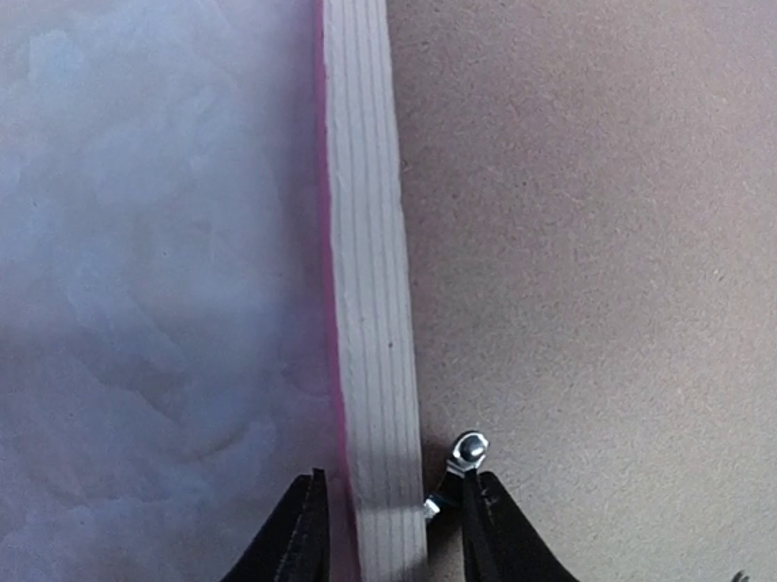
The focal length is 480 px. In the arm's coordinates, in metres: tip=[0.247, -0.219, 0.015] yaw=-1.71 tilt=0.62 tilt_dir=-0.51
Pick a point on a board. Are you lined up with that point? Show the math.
Board: at (604, 201)
Going straight down, the gripper lands at: (393, 494)
Error right in the picture ≈ 0.061 m
Error up in the picture ≈ 0.066 m
Picture right, in the arm's axes = (cos(yaw), sin(yaw)) = (cos(-1.71), sin(-1.71)) = (-0.139, -0.990)
Picture up, in the arm's axes = (-sin(yaw), cos(yaw)) = (0.990, -0.139)
Move = error right × picture right + error up × picture up = 0.061 × (-0.139, -0.990) + 0.066 × (0.990, -0.139) = (0.057, -0.070) m
Goal = tip + move = (0.247, -0.219) + (0.057, -0.070) = (0.304, -0.289) m
Length of the move = √(0.057² + (-0.070)²) = 0.090 m
Lined up (within 0.02 m)? 0.090 ≥ 0.02, so no
